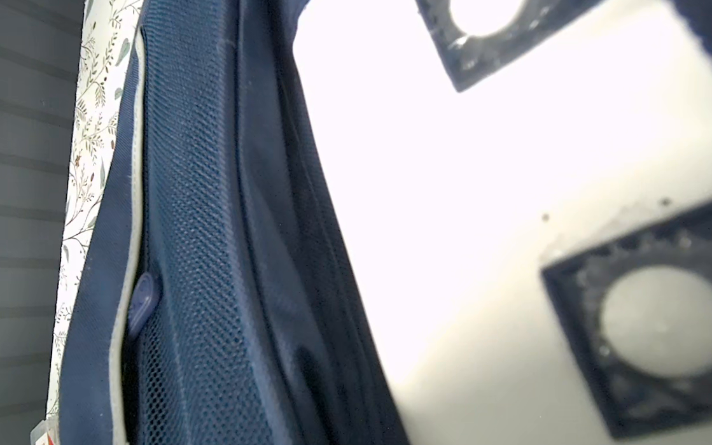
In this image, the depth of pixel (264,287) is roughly 9 cm.
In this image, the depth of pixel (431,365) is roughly 9 cm.
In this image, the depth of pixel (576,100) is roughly 8 cm.
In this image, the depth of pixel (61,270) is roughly 46 cm.
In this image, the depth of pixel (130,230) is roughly 15 cm.
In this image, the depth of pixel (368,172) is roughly 10 cm.
